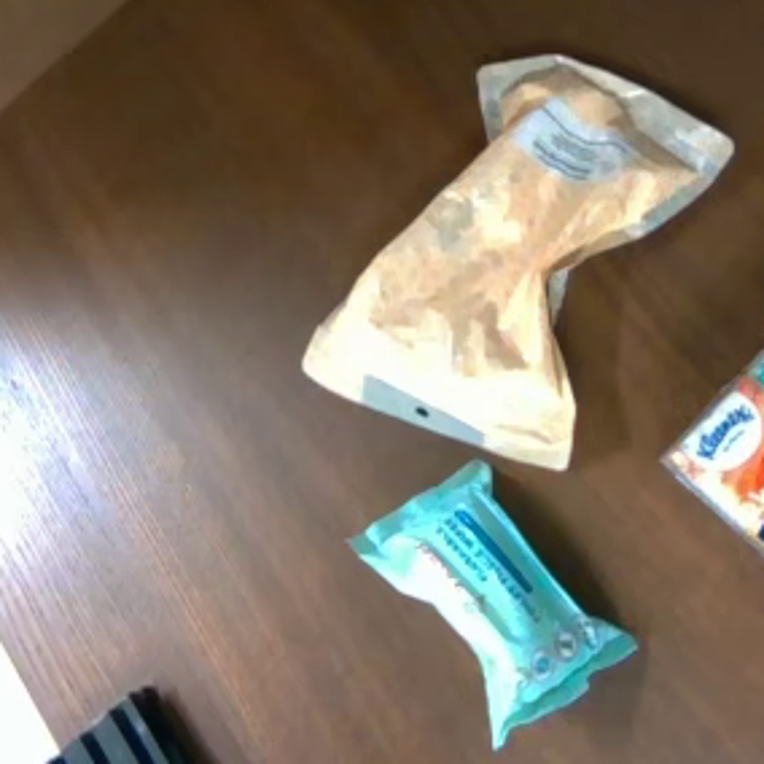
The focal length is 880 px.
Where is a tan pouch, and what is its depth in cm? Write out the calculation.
Pixel: (431, 348)
Edges: (425, 427), (612, 76)
Apparent size = √((612 − 425)² + (427 − 76)²) = 398 px
Physical size ≈ 21.5 cm
Depth = focal length × physical size / apparent size = 880 × 21.5 / 398 = 47.5 cm
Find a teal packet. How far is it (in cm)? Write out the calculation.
Pixel: (450, 550)
Edges: (422, 493), (569, 702)
Apparent size = √((569 − 422)² + (702 − 493)²) = 256 px
Physical size ≈ 11.5 cm
Depth = focal length × physical size / apparent size = 880 × 11.5 / 256 = 39.5 cm
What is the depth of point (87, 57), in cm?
57.0
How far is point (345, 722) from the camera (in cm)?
43.6
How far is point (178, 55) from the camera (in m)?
0.554
